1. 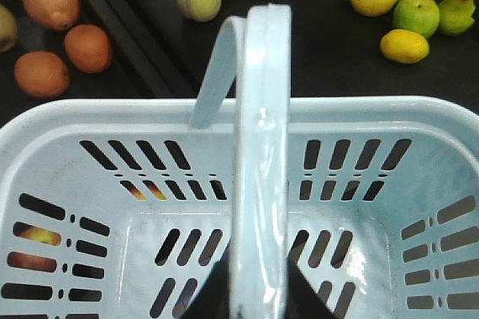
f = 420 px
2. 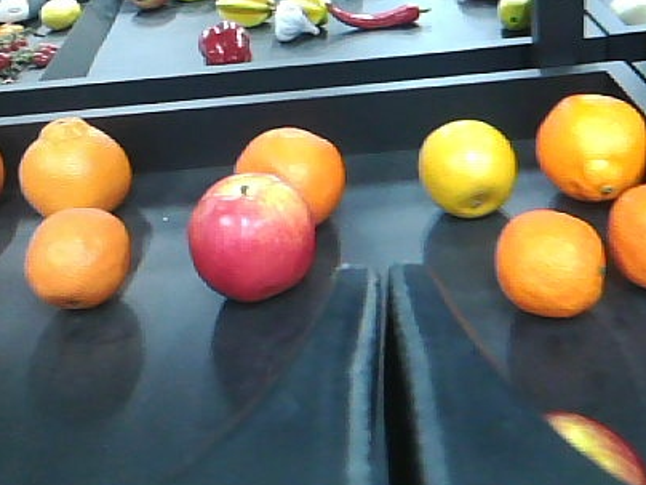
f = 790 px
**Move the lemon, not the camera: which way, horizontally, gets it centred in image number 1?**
left

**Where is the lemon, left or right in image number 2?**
right

